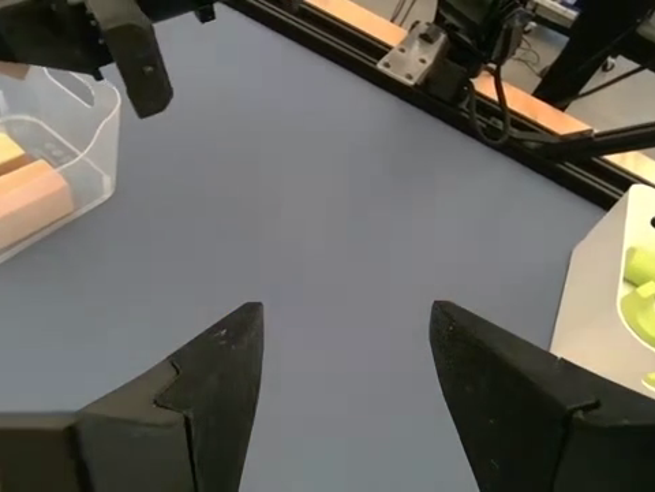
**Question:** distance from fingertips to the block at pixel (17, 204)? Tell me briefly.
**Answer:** About 9.7 in.

